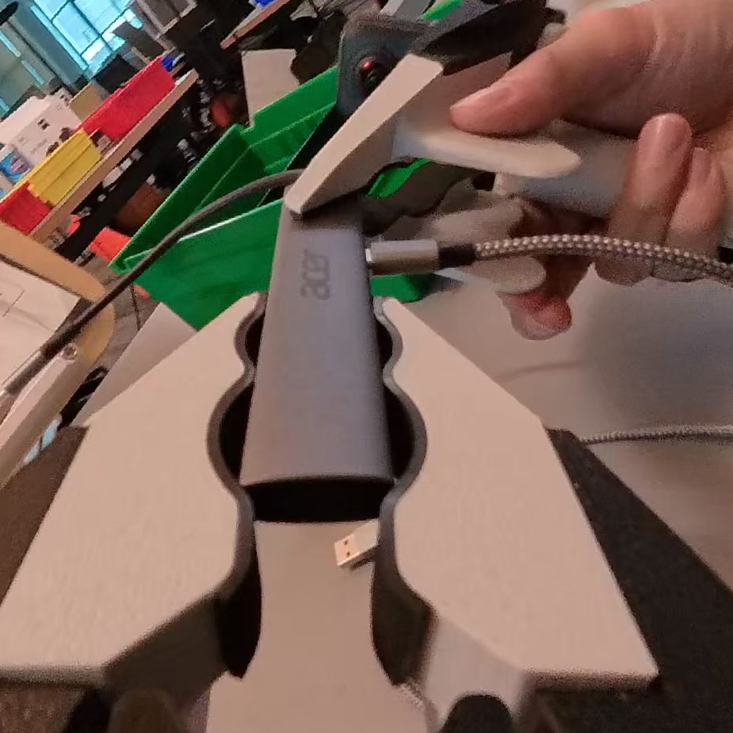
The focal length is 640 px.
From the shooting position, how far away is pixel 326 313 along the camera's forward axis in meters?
0.119

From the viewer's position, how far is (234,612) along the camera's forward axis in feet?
0.231

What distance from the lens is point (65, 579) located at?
6.9cm

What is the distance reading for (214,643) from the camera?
6.9cm

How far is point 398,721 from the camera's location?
22.6 cm
